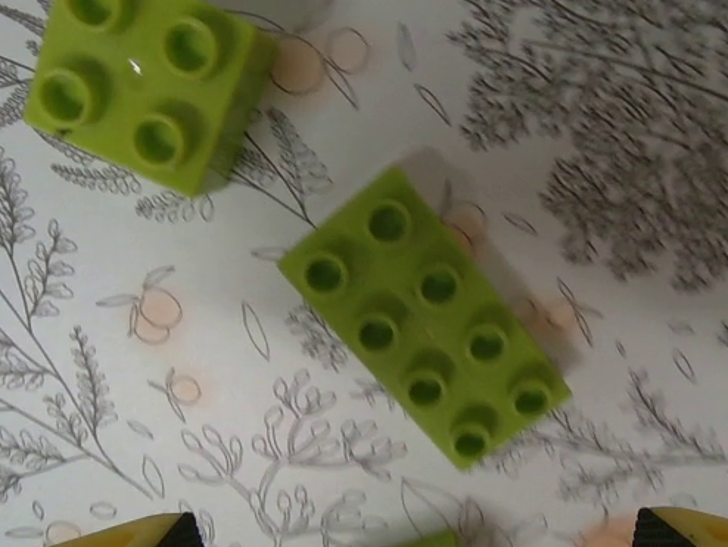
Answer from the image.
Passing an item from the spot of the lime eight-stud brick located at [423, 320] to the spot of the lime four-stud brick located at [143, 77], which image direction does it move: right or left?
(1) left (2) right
1
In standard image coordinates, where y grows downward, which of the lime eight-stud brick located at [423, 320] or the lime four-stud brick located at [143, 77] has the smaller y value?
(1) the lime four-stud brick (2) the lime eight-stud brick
1
